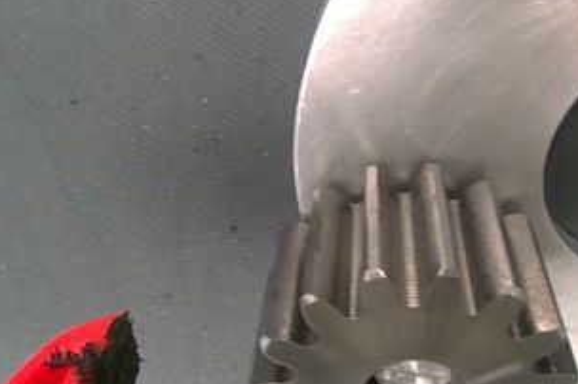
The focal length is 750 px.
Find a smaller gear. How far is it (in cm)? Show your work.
Location: (411, 360)
Edge pixels: (254, 383), (548, 287)
Apparent span = sqrt((548 - 254)^2 + (383 - 287)^2) = 309 px
Physical span: about 4.5 cm
Depth = focal length * physical span / apparent span = 750 * 4.5 / 309 = 10.9 cm
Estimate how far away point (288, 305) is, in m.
0.11
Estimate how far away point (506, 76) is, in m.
0.12
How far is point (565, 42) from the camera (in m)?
0.11
